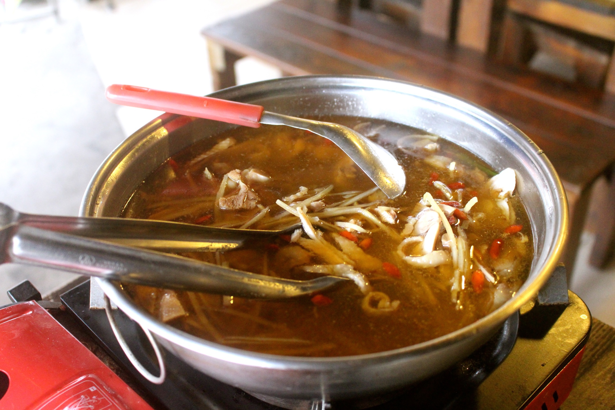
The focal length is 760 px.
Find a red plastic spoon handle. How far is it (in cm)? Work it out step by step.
Pixel: (186, 105)
Edge pixels: (107, 91), (259, 116)
Apparent span = sqrt((259 - 107)^2 + (116 - 91)^2) = 154 px
True span ≈ 10.5 cm
Distance from the camera = focal length * true span / apparent span = 760 * 10.5 / 154 = 51.8 cm
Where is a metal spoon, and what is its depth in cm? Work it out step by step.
Pixel: (259, 116)
Edge pixels: (109, 87), (399, 165)
Apparent span = sqrt((399 - 109)^2 + (165 - 87)^2) = 300 px
True span ≈ 20.7 cm
Distance from the camera = focal length * true span / apparent span = 760 * 20.7 / 300 = 52.4 cm
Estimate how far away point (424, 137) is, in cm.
57.0
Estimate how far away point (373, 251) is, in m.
0.50
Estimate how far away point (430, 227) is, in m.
0.49
